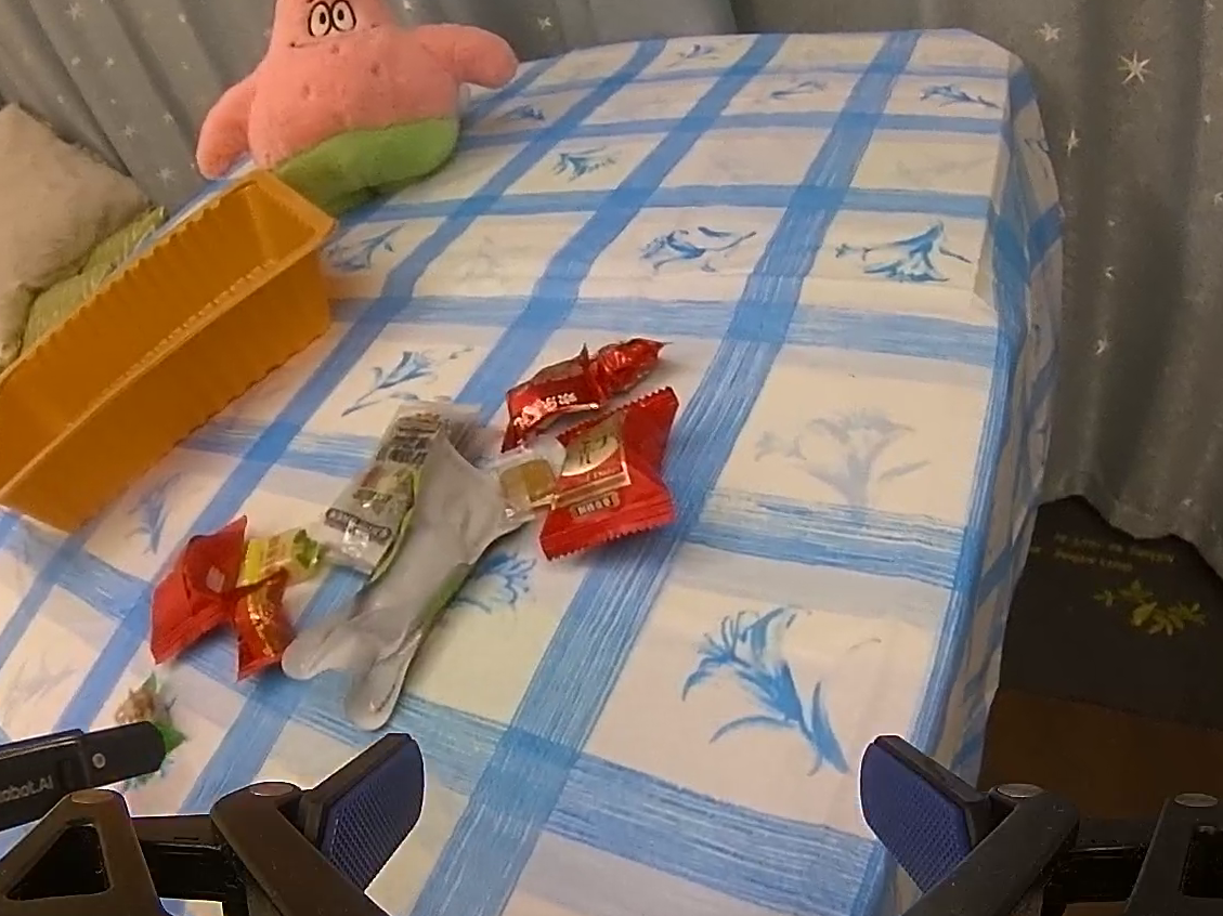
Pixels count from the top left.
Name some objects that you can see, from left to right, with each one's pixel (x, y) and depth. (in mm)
- red snack packet: [190, 602], 310 mm
- red snack packet: [263, 630], 297 mm
- small yellow packet: [295, 555], 324 mm
- clear plastic snack packet: [367, 522], 311 mm
- clear plastic snack packet: [460, 507], 306 mm
- clear plastic snack packet: [529, 475], 313 mm
- red snack packet: [586, 381], 342 mm
- red snack packet: [610, 485], 276 mm

